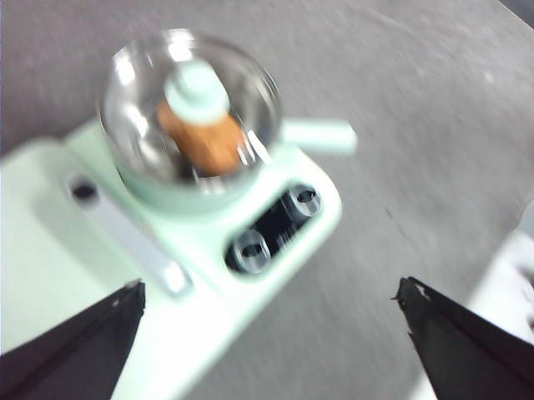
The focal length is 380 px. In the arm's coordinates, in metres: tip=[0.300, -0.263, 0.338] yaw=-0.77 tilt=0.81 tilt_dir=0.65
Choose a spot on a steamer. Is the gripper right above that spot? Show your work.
Steamer: pixel (179, 196)
Where the gripper would land: (227, 353)
Error right in the image: about -0.053 m
Error up in the image: about 0.113 m
Image right, in the arm's axes = (cos(yaw), sin(yaw)) = (cos(-0.77), sin(-0.77)) = (0.718, -0.696)
Image up, in the arm's axes = (-sin(yaw), cos(yaw)) = (0.696, 0.718)
Move = error right * image right + error up * image up = -0.053 * (0.718, -0.696) + 0.113 * (0.696, 0.718) = (0.041, 0.118) m
New position = tip + move = (0.300, -0.263) + (0.041, 0.118) = (0.341, -0.145) m
Length of the move = sqrt(0.041^2 + 0.118^2) = 0.125 m
Lined up (within 0.02 m)? 0.125 >= 0.02, so no
